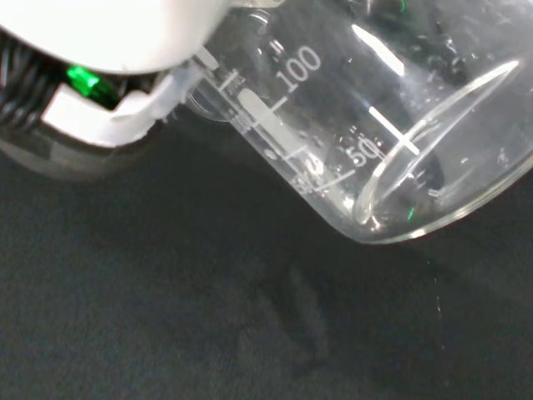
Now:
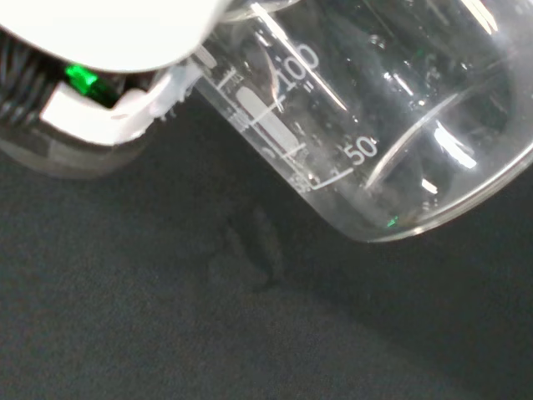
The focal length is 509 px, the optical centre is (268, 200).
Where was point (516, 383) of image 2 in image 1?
out of view
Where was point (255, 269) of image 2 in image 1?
[293, 346]
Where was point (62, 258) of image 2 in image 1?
[80, 333]
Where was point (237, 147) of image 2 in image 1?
[267, 201]
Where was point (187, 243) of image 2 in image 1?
[213, 313]
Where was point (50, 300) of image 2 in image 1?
[66, 383]
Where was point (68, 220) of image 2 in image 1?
[89, 290]
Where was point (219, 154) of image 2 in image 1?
[247, 209]
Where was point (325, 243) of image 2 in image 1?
[380, 310]
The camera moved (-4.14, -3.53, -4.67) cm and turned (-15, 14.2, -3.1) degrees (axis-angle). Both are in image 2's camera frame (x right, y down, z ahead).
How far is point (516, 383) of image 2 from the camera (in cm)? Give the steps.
Match in image 1: out of view, so can't triangulate
Depth ≈ 30.5 cm
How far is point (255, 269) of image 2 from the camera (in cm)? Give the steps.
Match in image 1: (293, 346)
Lens distortion: small
With the camera's turn undone = (293, 346) rotated by (15, -14.2, 3.1) degrees = (162, 208)
Parallax in x = 162 - 255 = -93 px
Pixels from centre = 162 - 268 = -106 px
Depth = (focal length * move right - pixels from centre * move ahead) / parallax = (509 * (-4.14) - (-106) * (-4.67)) / (-93) = (-2107.26 - 495.02) / (-93) = -2602.28 / (-93) = 28.0 cm
